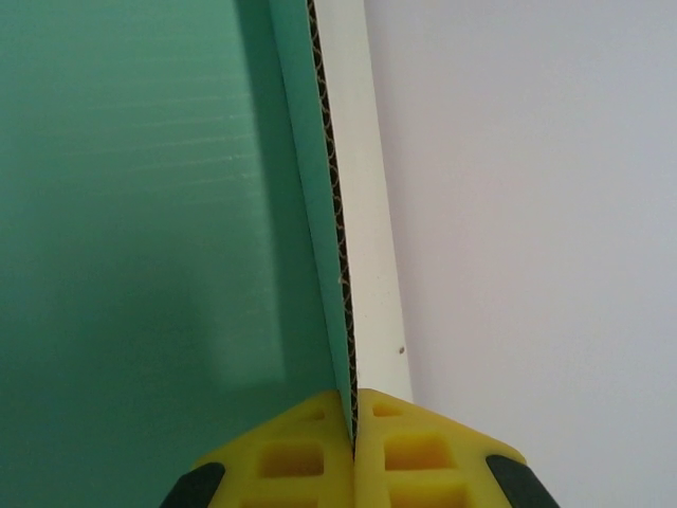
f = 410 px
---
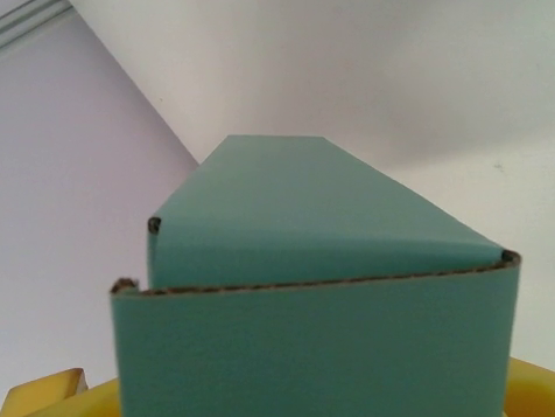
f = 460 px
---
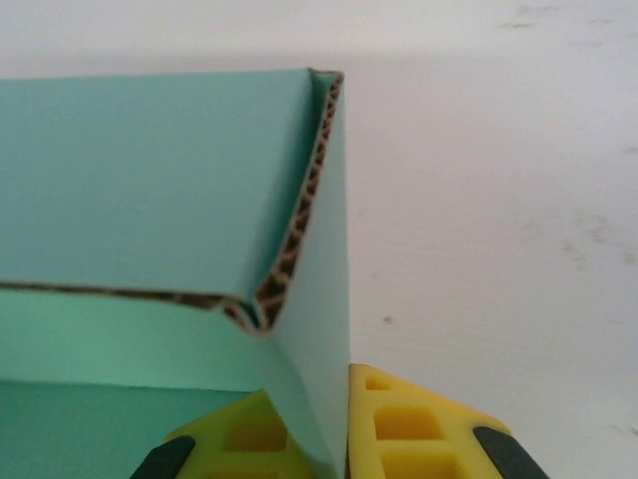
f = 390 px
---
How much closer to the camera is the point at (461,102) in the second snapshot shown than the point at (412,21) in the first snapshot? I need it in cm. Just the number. 20
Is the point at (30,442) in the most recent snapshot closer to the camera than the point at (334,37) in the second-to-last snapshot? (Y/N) Y.
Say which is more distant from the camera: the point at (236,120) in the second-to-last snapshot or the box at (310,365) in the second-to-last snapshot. point at (236,120) in the second-to-last snapshot
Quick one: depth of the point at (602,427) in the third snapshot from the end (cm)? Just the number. 37
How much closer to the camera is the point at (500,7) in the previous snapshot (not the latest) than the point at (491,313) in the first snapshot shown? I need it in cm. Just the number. 26
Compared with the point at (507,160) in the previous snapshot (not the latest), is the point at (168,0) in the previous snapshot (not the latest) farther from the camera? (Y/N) Y.
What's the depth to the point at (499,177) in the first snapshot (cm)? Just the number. 38
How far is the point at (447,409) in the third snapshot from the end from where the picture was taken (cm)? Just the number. 44
